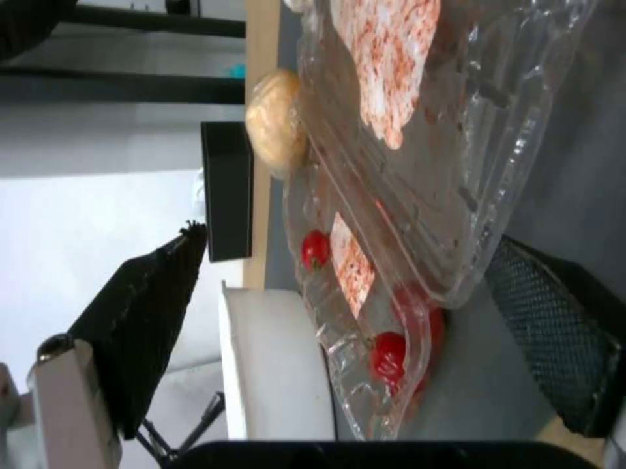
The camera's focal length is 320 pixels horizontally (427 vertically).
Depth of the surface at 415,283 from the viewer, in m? 0.153 m.
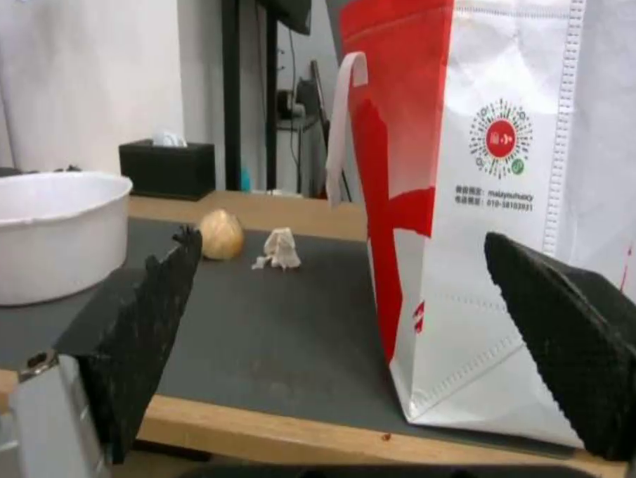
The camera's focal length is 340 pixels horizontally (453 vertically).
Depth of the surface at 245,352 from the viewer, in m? 0.385 m.
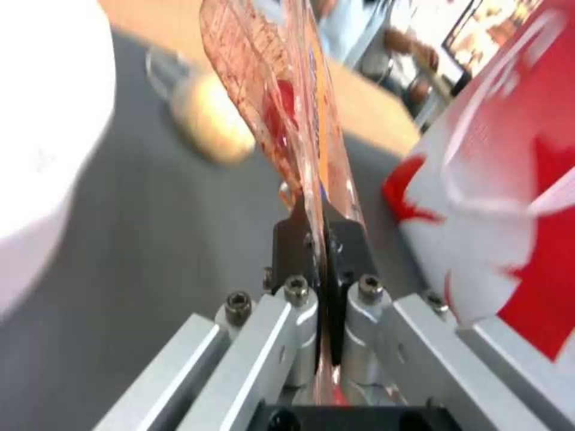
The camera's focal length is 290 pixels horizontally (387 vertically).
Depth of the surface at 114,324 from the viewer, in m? 0.192 m.
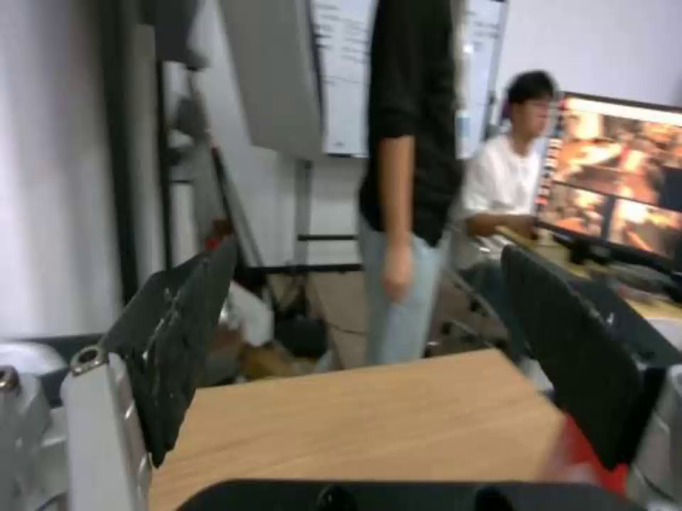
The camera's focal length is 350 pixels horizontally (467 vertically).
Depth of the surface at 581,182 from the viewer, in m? 1.397 m.
